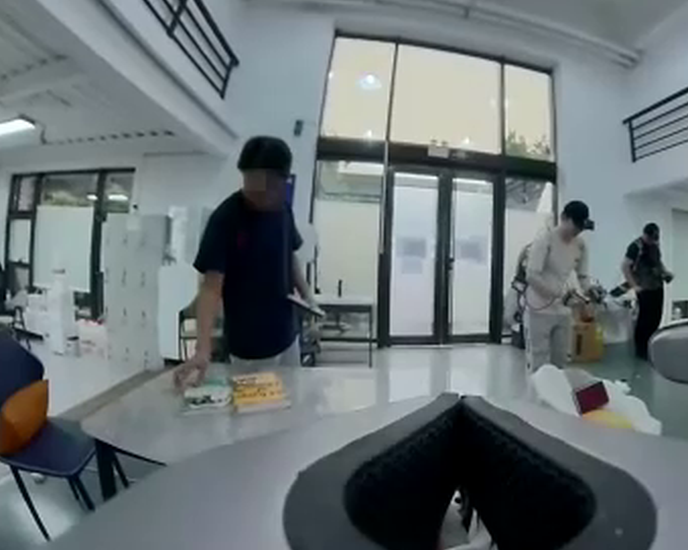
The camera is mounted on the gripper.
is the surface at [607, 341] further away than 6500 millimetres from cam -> no
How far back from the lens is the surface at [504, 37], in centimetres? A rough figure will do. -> 338 centimetres
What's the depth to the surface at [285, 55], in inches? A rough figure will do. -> 145 inches
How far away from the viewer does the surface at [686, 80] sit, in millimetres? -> 1921 millimetres
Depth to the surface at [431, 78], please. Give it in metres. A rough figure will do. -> 3.87 metres
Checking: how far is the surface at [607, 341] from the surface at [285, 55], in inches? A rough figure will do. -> 242 inches
